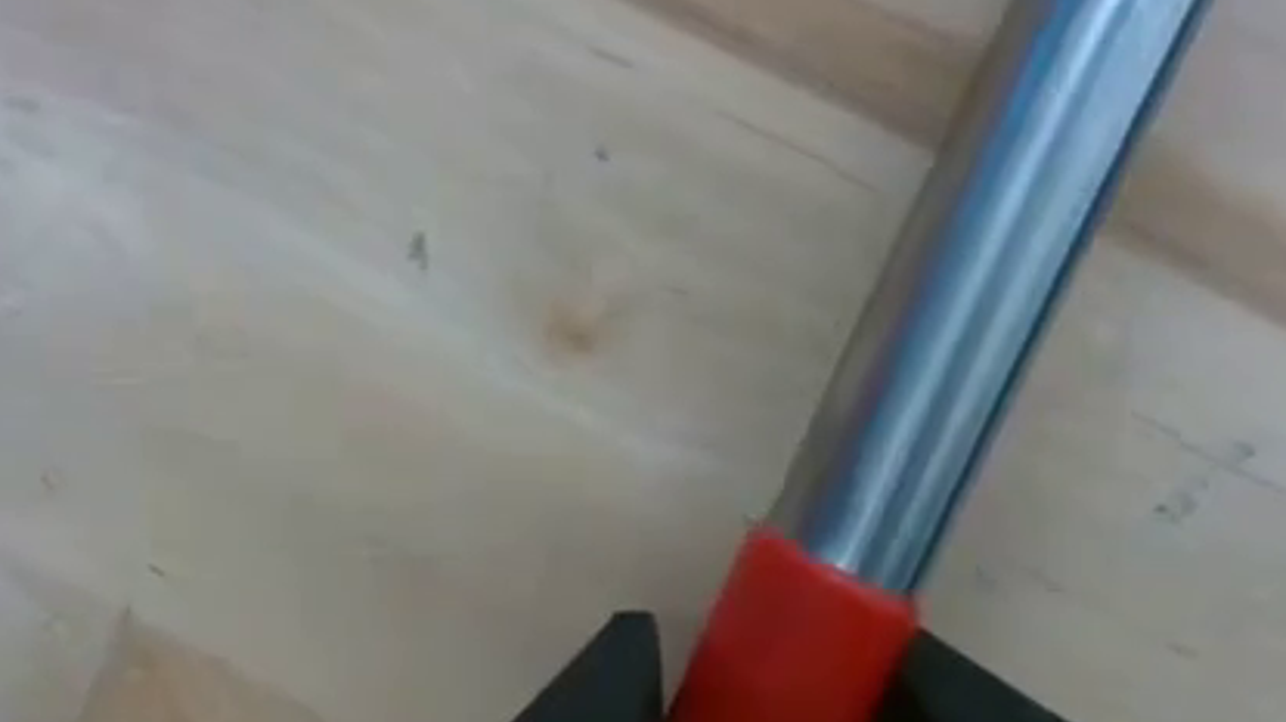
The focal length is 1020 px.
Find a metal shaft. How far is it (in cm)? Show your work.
Position in the image: (1061, 103)
Opposite edges: (918, 201), (1068, 275)
Size in the image = √((1068 - 918)² + (275 - 201)²) = 167 px
True size ≈ 1.3 cm
Depth = focal length × true size / size in the image = 1020 × 1.3 / 167 = 7.9 cm
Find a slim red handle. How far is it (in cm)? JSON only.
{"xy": [804, 639], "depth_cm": 7.8}
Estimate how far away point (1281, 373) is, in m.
0.08
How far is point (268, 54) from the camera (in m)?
0.08
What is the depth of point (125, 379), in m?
0.08
